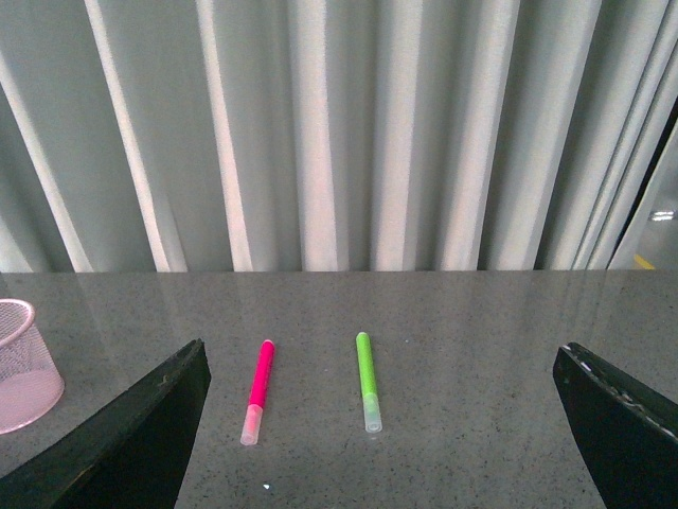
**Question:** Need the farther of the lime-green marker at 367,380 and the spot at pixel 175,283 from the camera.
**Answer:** spot at pixel 175,283

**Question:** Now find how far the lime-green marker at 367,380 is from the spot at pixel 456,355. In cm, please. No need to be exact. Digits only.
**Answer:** 12

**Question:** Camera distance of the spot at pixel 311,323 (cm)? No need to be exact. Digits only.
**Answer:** 55

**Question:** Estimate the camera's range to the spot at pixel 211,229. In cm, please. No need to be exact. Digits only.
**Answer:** 68

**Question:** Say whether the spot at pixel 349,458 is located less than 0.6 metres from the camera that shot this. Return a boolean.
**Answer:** True

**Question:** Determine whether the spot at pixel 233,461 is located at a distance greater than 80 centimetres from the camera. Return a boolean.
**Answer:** False

